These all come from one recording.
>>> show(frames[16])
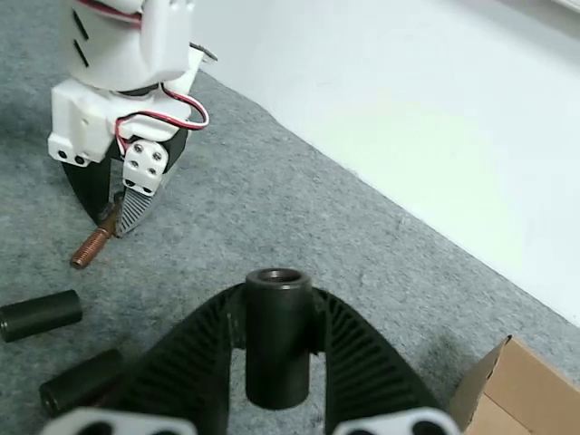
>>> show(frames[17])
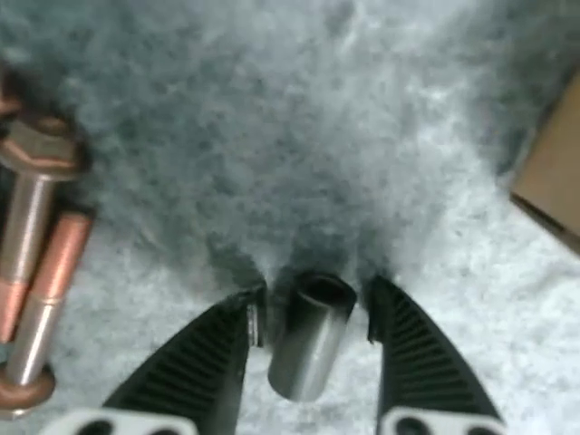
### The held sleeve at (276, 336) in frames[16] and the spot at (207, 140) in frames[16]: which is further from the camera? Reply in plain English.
The spot at (207, 140) in frames[16] is further away.

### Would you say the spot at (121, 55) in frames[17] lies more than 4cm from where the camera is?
yes

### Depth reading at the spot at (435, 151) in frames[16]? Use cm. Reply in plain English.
Close to 43.4cm.

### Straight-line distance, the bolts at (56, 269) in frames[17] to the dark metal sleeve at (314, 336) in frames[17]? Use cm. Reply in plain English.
Looks like 6.9cm.

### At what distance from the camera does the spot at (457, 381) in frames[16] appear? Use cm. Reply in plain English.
That's 28.8cm.

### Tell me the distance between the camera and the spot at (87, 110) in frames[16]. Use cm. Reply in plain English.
It's about 21.5cm away.

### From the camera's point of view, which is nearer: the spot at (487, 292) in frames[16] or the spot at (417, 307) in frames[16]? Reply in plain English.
The spot at (417, 307) in frames[16] is closest.

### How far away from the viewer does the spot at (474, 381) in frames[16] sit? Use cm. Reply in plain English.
Estimated at 25.3cm.

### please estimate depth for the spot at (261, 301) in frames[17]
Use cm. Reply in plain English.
10.8cm from the camera.

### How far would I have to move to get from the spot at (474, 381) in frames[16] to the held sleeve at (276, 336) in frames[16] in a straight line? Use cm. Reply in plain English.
Just about 19.2cm.

